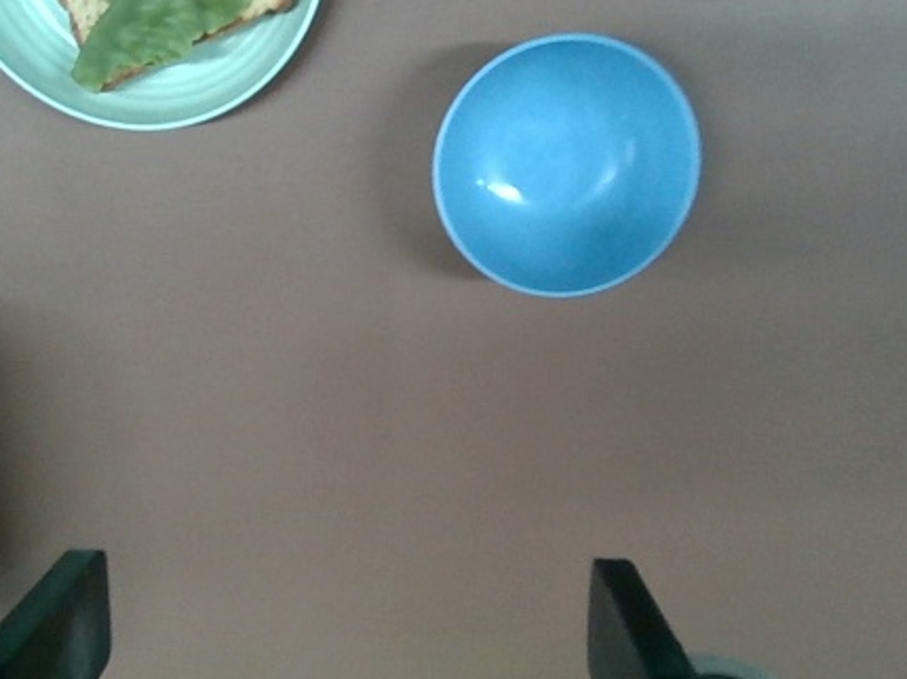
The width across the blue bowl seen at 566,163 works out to 5.3 in.
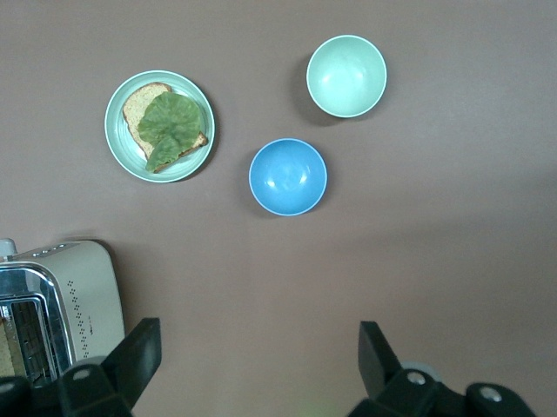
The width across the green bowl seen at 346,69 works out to 5.3 in.
